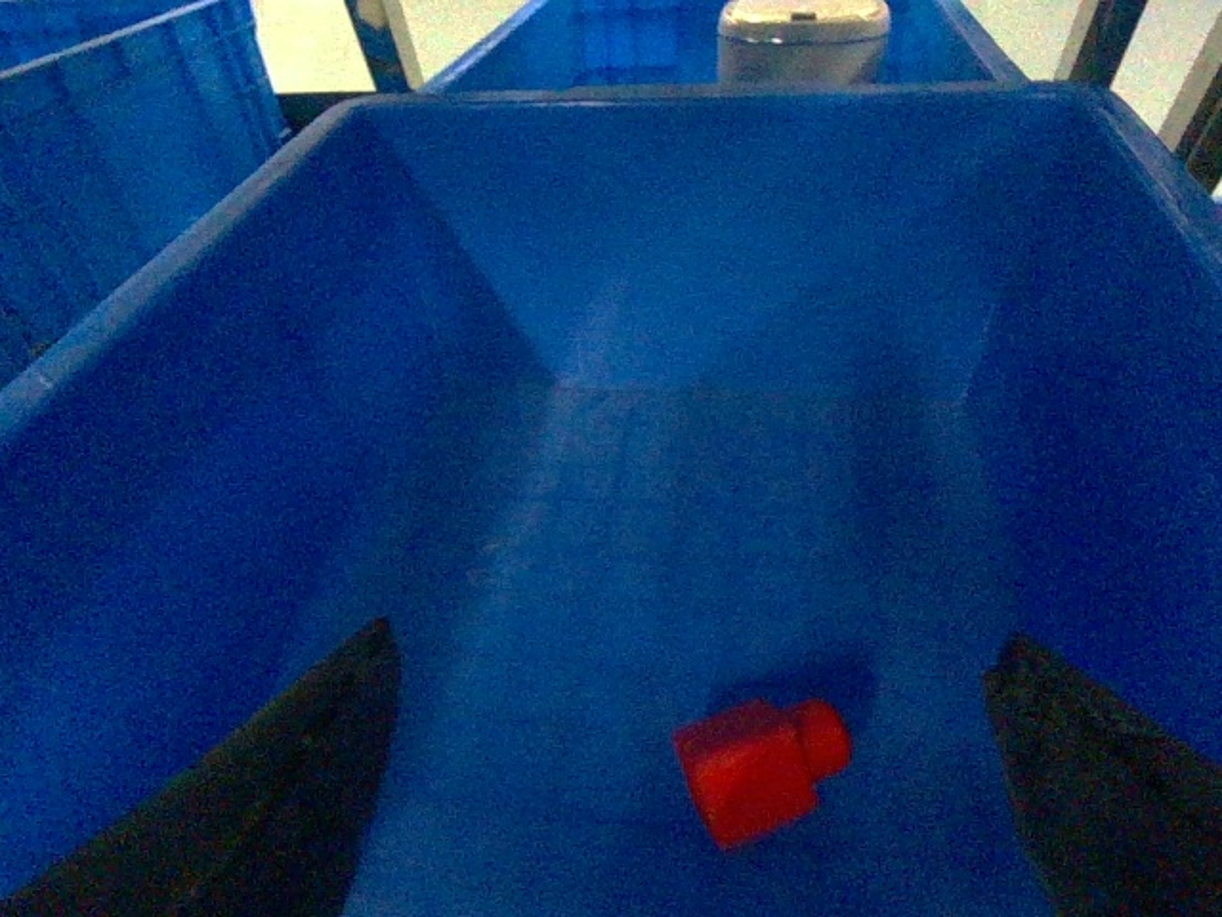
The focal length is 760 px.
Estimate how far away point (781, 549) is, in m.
0.373
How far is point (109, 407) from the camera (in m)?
0.228
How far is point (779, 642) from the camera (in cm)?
33.7
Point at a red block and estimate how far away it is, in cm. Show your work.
Pixel: (758, 767)
Edge pixels: (692, 795), (849, 730)
Apparent size = √((849 − 692)² + (795 − 730)²) = 170 px
Actual size ≈ 6.1 cm
Depth = focal length × actual size / apparent size = 760 × 6.1 / 170 = 27.3 cm
